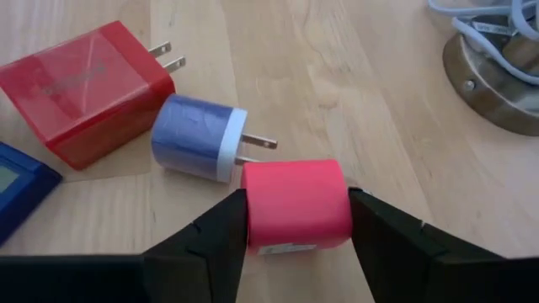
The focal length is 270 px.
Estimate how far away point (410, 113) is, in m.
0.174
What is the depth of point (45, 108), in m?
0.104
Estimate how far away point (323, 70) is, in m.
0.177
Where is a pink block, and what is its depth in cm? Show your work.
Location: (296, 204)
Edge pixels: (293, 161), (301, 250)
Span in the image = sqrt((301 - 293)**2 + (250 - 161)**2) = 89 px
True span ~ 3.4 cm
Distance from the camera = focal length * true span / span in the image = 270 * 3.4 / 89 = 10.3 cm
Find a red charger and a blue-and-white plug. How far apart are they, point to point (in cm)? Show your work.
Red charger: at (84, 88), depth ~ 11.0 cm
Blue-and-white plug: at (198, 138), depth ~ 10.9 cm
Offset in the image plane ~ 5.1 cm
Depth offset = 11.0 - 10.9 = 0.1 cm
Distance = sqrt(offset in the image plane**2 + depth offset**2) = sqrt(5.1**2 + 0.1**2) = 5.1 cm
